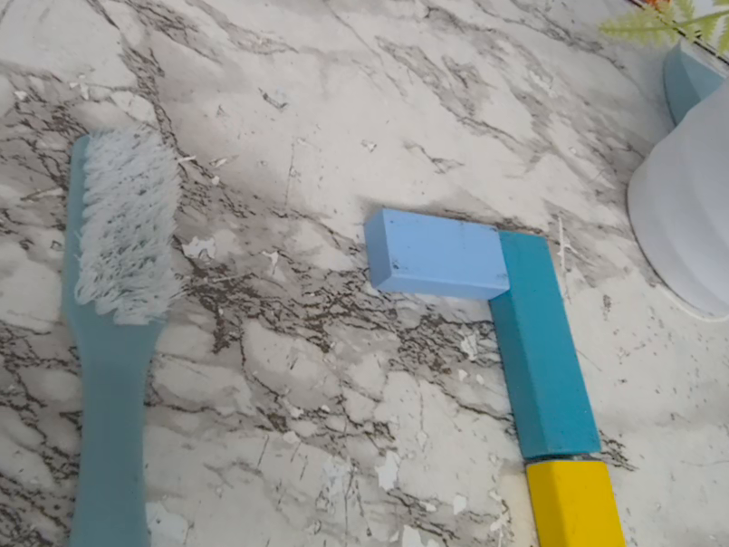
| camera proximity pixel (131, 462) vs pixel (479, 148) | pixel (131, 462) |
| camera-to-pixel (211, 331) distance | 212 millimeters |
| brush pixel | (110, 424) |
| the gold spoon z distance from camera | gold spoon not found |
